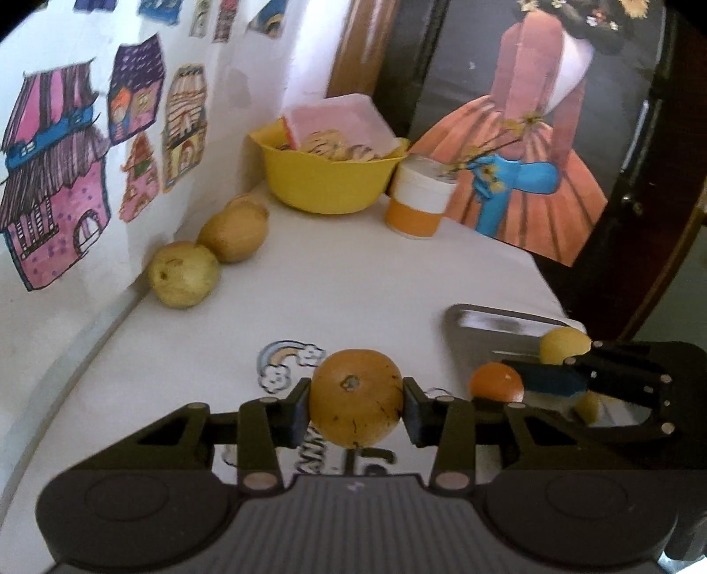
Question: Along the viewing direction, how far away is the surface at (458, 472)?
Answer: 6.0 cm

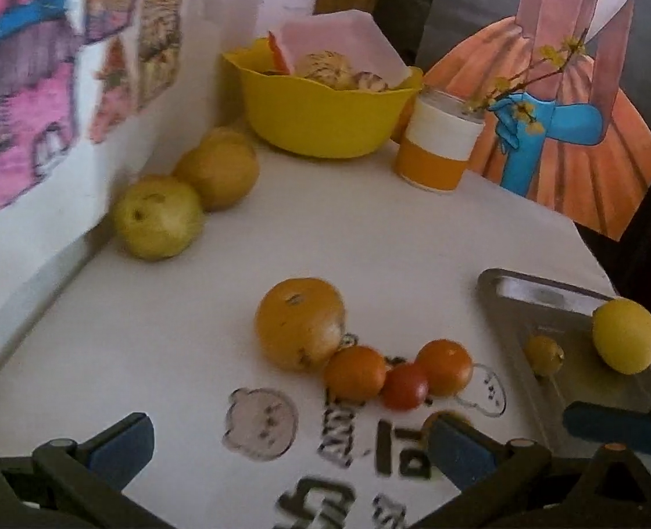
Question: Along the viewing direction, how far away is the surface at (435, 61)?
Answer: 70.9 cm

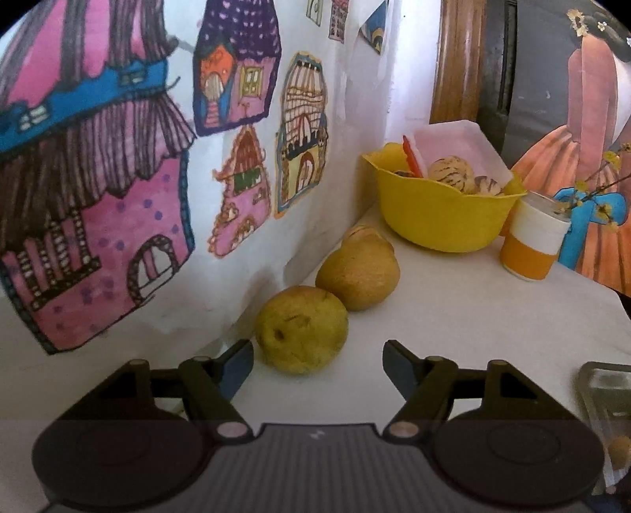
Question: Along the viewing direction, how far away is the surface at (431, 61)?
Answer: 34.5 cm

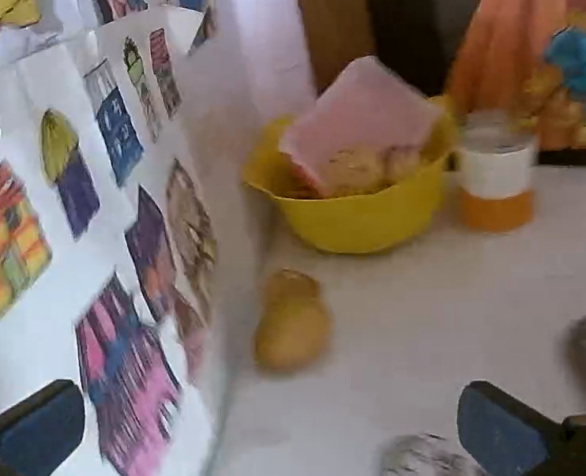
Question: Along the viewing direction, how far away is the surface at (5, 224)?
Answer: 20.4 cm

